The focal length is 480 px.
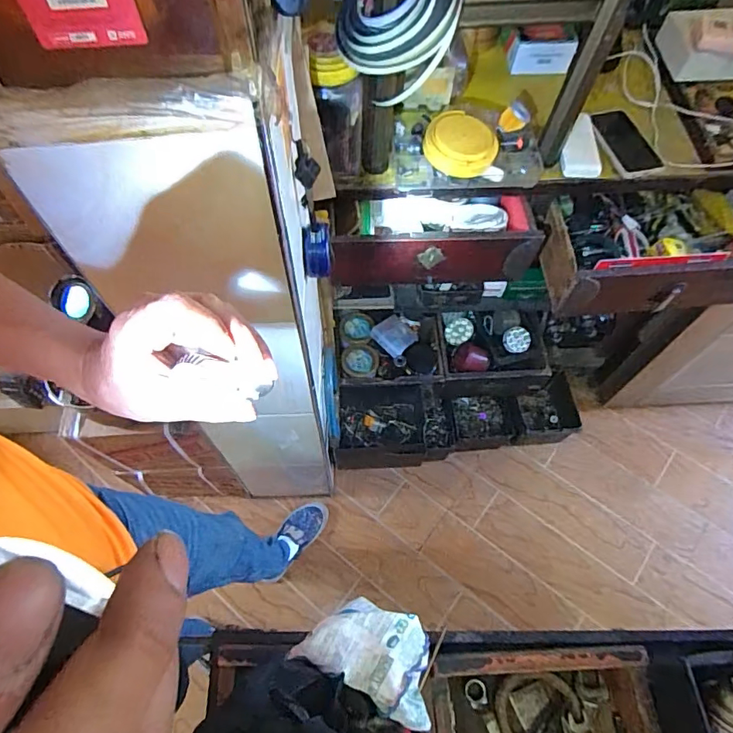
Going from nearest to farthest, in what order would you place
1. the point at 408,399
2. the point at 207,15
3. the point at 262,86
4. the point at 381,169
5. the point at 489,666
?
the point at 207,15 < the point at 262,86 < the point at 489,666 < the point at 381,169 < the point at 408,399

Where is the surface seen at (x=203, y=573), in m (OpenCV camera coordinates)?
(-0.288, 0.364, 0.797)

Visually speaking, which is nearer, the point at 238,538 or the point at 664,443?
the point at 238,538

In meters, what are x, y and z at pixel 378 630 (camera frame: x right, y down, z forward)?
(0.012, 0.281, 0.489)

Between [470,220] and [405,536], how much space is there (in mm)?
879

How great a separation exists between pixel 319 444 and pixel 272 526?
1.590ft

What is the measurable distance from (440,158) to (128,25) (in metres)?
0.56

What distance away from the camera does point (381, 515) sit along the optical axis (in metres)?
1.40

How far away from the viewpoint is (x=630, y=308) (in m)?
0.97

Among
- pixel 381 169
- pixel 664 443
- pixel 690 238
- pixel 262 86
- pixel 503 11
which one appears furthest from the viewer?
pixel 664 443

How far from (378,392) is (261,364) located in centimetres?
104.0

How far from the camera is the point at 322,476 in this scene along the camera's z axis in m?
1.30

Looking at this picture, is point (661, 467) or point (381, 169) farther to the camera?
point (661, 467)

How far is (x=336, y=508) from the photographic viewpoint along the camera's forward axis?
141.6 cm

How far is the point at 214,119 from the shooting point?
407 millimetres

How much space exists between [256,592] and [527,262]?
1102mm

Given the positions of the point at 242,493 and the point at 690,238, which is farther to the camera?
the point at 242,493

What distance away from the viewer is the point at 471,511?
1.43 meters

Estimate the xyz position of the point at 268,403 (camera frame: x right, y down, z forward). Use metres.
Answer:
(-0.185, 0.072, 0.878)

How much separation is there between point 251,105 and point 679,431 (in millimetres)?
1627

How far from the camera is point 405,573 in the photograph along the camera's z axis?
4.397ft

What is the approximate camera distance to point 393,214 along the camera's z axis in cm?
99.6

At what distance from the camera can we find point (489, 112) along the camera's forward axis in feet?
2.98
